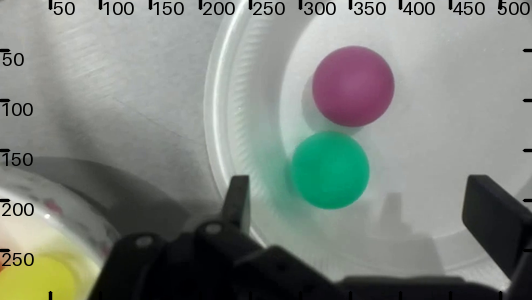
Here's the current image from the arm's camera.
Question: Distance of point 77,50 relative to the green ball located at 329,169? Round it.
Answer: 0.15 metres

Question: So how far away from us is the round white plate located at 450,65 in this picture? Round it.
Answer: 0.22 metres

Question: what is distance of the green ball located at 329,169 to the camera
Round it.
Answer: 0.20 metres

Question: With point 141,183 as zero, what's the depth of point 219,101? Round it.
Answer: -0.03 metres

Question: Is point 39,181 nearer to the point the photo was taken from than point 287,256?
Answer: no

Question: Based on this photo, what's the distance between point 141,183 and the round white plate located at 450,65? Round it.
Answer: 0.19 metres

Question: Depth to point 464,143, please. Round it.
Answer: 0.23 metres

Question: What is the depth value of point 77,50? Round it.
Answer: 0.21 metres

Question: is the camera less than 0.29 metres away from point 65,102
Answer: yes

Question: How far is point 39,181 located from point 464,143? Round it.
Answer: 0.22 metres

